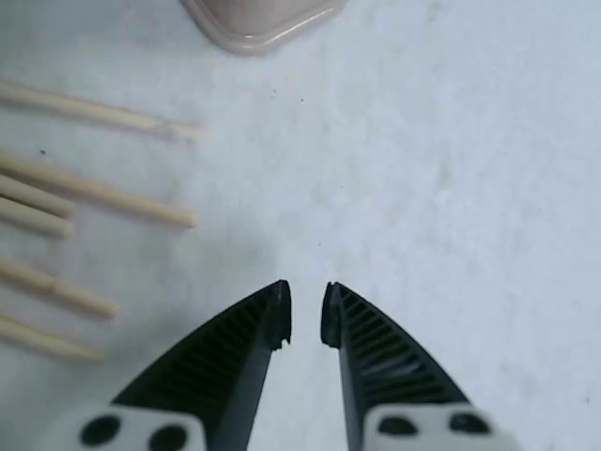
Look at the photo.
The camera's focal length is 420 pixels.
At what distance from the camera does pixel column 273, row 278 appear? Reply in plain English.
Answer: The distance between the lens and pixel column 273, row 278 is 0.208 meters.
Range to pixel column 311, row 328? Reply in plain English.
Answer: Pixel column 311, row 328 appears at a camera distance of 0.212 meters.
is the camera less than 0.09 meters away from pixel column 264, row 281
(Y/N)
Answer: N
